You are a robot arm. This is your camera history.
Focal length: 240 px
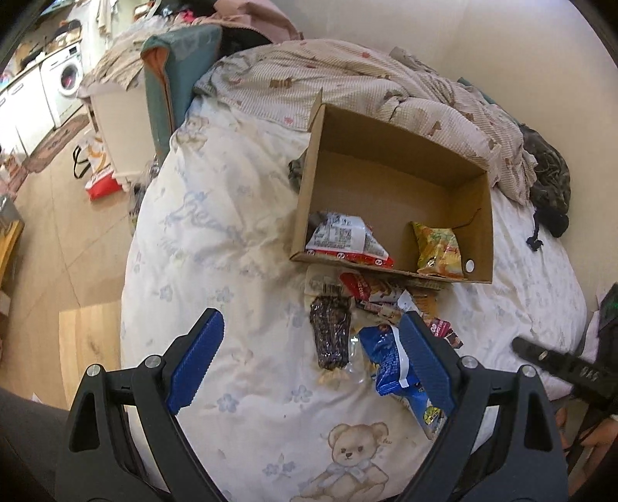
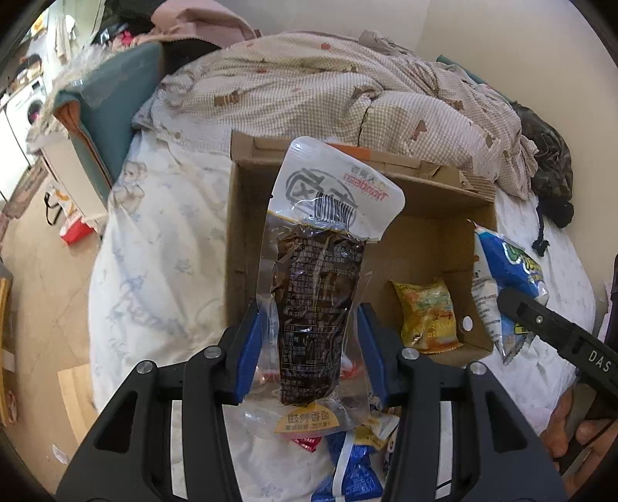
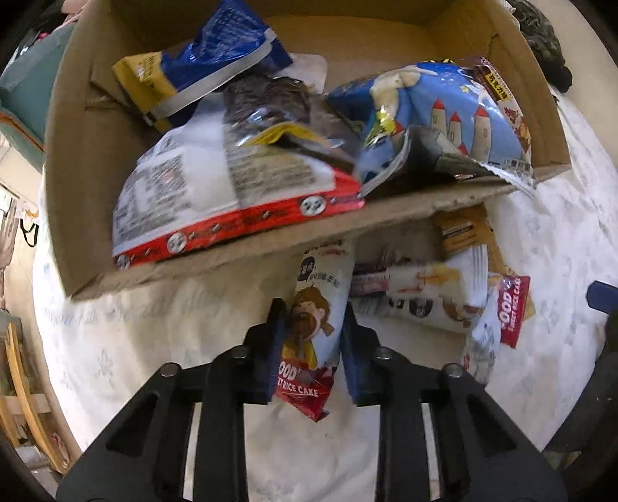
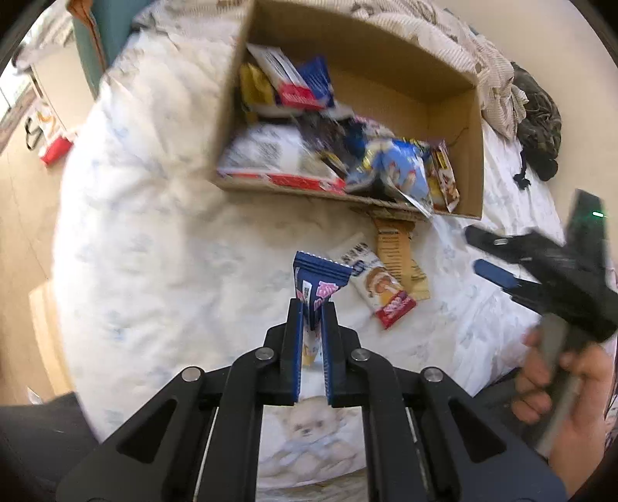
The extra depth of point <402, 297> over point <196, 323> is 0.045 m.
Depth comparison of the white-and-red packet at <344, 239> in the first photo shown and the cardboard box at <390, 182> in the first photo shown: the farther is the cardboard box.
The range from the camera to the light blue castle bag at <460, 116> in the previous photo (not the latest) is 0.063 m.
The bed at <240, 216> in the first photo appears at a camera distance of 0.324 m.
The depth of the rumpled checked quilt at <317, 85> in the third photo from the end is 0.413 m.
